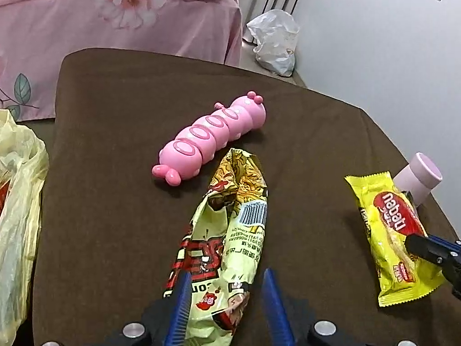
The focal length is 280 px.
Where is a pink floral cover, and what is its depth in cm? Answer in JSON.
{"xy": [27, 21], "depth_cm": 30.6}
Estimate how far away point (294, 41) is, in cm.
156.3
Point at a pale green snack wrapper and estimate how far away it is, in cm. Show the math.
Position in the image: (222, 243)
Opposite edges: (178, 252), (253, 278)
Apparent size = √((253 − 178)² + (278 − 252)²) = 79 px
Physical size ≈ 4.2 cm
Depth = focal length × physical size ÷ apparent size = 280 × 4.2 ÷ 79 = 14.9 cm
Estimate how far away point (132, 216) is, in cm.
17.2
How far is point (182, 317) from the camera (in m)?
0.09
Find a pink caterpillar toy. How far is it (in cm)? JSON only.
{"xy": [194, 146], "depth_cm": 19.9}
